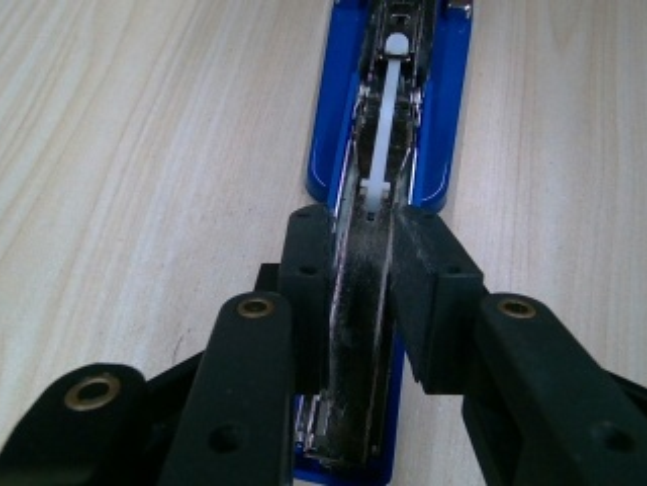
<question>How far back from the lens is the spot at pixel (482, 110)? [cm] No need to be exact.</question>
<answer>17 cm.</answer>
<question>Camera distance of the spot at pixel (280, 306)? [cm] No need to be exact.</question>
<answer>Close to 7 cm.</answer>
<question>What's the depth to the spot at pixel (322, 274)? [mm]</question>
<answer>Its depth is about 79 mm.</answer>
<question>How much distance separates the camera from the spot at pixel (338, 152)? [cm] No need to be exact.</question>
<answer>13 cm or so.</answer>
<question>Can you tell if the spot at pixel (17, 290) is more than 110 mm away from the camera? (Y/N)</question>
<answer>Y</answer>
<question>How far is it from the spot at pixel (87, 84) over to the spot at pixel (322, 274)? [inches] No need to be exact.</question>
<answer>It's about 6 in.</answer>
